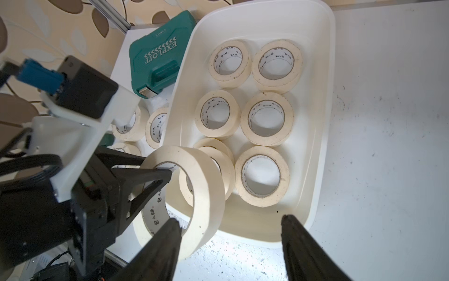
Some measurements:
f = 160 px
Given that the green case at 156,52 won't move, must the art tape roll at 278,50 go left or right to reach it? -> Left.
Based on the photo, is the art tape roll at 278,50 narrow enough to grip with fingers that open to 7.2 in? Answer yes or no. -> Yes.
